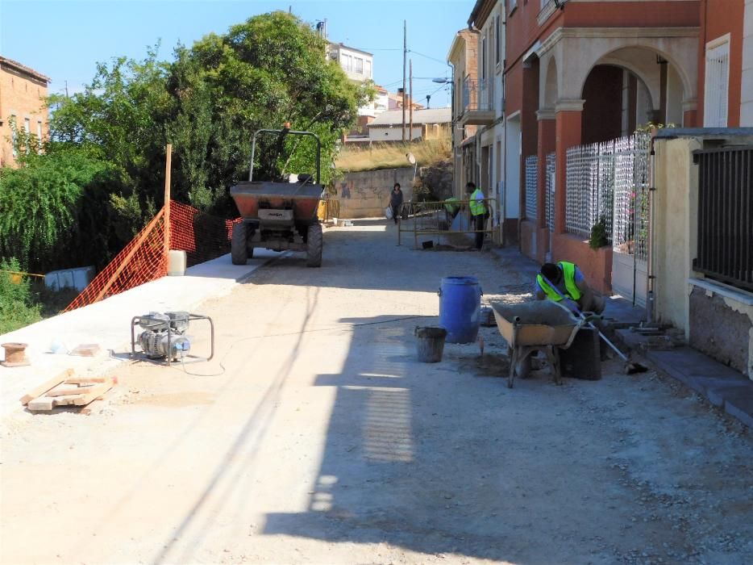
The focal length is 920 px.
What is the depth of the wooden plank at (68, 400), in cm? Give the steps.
Endpoints: (52, 399), (84, 395)
Actual span ≈ 25.2 cm
Span in the image = √((84 - 52)² + (399 - 395)²) = 32 px
Distance from the camera = focal length · actual span / span in the image = 920 · 25.2 / 32 = 724.5 cm
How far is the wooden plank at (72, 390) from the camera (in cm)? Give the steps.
Endpoints: (47, 392), (92, 387)
Actual span ≈ 36.9 cm
Span in the image = √((92 - 47)² + (392 - 387)²) = 45 px
Distance from the camera = focal length · actual span / span in the image = 920 · 36.9 / 45 = 754.4 cm
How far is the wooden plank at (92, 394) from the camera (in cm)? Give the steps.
Endpoints: (73, 403), (116, 380)
Actual span ≈ 39.4 cm
Span in the image = √((116 - 73)² + (403 - 380)²) = 49 px
Distance from the camera = focal length · actual span / span in the image = 920 · 39.4 / 49 = 739.8 cm
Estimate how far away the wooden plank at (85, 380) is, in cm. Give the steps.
Endpoints: (64, 381), (106, 380)
Actual span ≈ 35.2 cm
Span in the image = √((106 - 64)² + (381 - 380)²) = 42 px
Distance from the camera = focal length · actual span / span in the image = 920 · 35.2 / 42 = 771.0 cm
